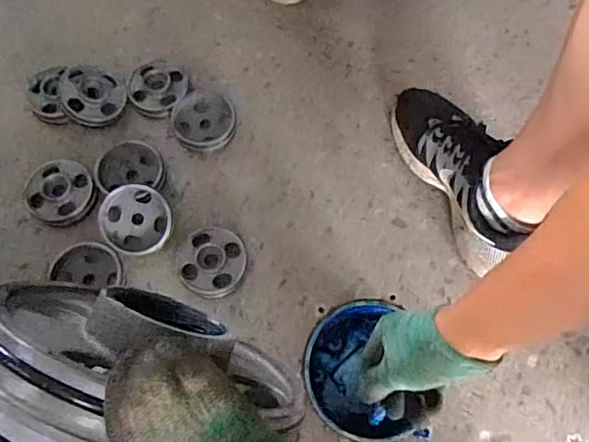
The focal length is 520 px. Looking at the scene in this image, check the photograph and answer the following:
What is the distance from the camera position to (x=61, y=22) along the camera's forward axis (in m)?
0.795

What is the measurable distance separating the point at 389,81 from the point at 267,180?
24.2cm

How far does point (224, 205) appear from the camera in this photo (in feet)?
2.298

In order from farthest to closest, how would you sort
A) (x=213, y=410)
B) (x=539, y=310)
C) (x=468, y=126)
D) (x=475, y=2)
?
(x=475, y=2) → (x=468, y=126) → (x=539, y=310) → (x=213, y=410)

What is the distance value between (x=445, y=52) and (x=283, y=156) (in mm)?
306

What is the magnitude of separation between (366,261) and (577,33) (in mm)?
351

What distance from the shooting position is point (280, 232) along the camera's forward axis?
69.2 centimetres

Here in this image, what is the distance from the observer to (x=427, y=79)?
781 millimetres

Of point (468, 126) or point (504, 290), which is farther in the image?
point (468, 126)

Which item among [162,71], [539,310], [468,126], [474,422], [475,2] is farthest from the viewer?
[475,2]

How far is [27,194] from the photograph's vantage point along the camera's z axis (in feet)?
2.236

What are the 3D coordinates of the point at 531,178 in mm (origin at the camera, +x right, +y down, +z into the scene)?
(254, -45, 559)

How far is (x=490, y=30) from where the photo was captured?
0.815 metres

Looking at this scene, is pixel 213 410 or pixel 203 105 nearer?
pixel 213 410

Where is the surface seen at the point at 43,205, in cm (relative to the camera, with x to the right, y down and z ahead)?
(-32.4, -2.0, 67.5)

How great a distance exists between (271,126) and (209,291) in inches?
10.04

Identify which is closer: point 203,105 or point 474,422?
point 474,422

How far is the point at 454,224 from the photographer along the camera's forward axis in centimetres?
68.8

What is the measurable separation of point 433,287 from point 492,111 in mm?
288

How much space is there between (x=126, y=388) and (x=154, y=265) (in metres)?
0.586

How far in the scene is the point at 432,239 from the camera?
27.14 inches

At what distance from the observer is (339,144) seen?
0.736 metres

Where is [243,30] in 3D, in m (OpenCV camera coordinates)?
(-0.078, -0.292, 0.801)
